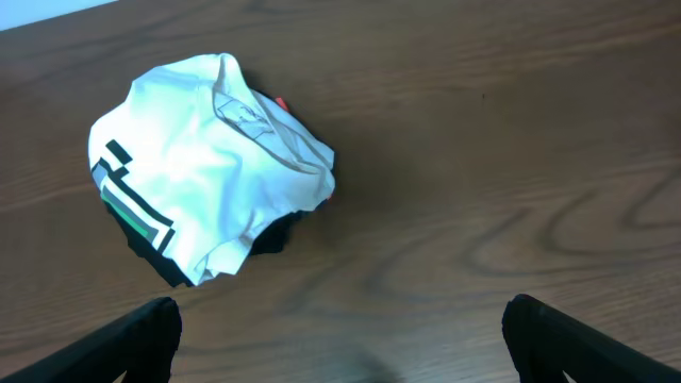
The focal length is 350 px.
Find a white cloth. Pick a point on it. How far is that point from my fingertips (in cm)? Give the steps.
Where the fingertips would meet: at (339, 314), depth ≈ 9.5 cm
White cloth: at (228, 166), depth ≈ 32.1 cm
Ahead = object depth - fingertip depth = 32.1 - 9.5 = 22.6 cm
Right of the fingertips ≈ -10.6 cm
Down from the fingertips ≈ -5.7 cm
Straight-line distance = √(ahead² + right² + down²) = √(22.6² + (-10.6)² + (-5.7)²) = 25.6 cm
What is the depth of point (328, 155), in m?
0.38
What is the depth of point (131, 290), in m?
0.42
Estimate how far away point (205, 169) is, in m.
0.31
